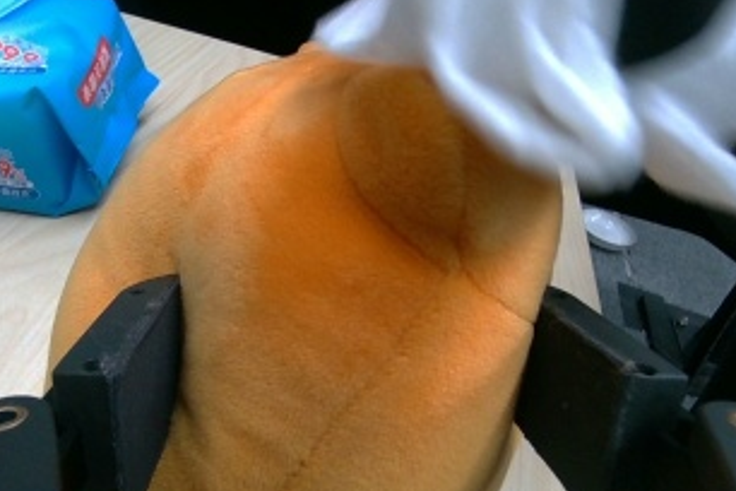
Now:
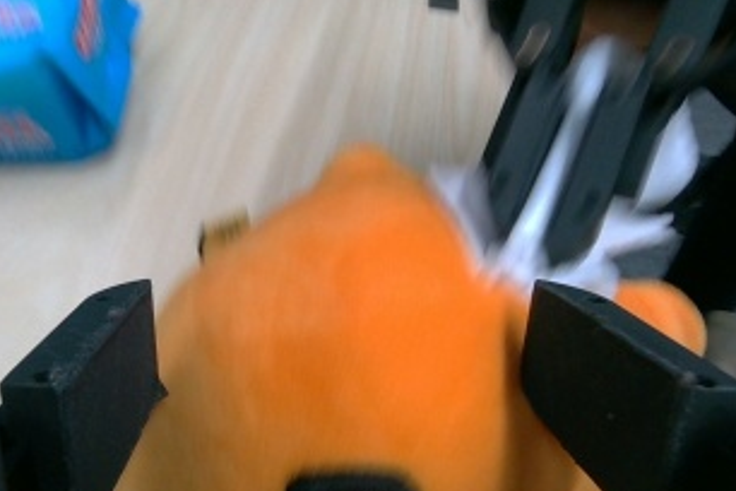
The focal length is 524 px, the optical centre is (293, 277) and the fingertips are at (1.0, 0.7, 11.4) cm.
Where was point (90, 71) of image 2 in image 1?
[89, 126]
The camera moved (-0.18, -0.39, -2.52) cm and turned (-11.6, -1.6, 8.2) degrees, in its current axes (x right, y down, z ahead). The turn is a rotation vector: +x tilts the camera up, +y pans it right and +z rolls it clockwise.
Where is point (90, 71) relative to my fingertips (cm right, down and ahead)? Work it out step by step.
Match in image 1: (89, 126)
Lens distortion: small
Without the rotation = (89, 126) rotated by (11.6, 1.6, -8.2) degrees = (62, 38)
Disparity in y = 38 - 71 = -33 px
Pixels from centre = 38 - 277 = -239 px
Depth = (focal length * move down - pixels from centre * move ahead) / disparity = (524 * (-0.39) - (-239) * (-2.52)) / (-33) = (-204.36 - 602.28) / (-33) = -806.64 / (-33) = 24.4 cm
Right of the camera = (x - centre x) * depth / focal length = (90 - 293) * 24.4 / 524 = -9.5 cm
Down from the camera = (y - centre y) * depth / focal length = (71 - 277) * 24.4 / 524 = -9.6 cm
From the fingertips = (right, down, depth) - fingertips = (-9.5, -9.6, 24.4) - (1.0, 0.7, 11.4) = (-10.5, -10.3, 13.0) cm
Is that point where the fingertips would close? no
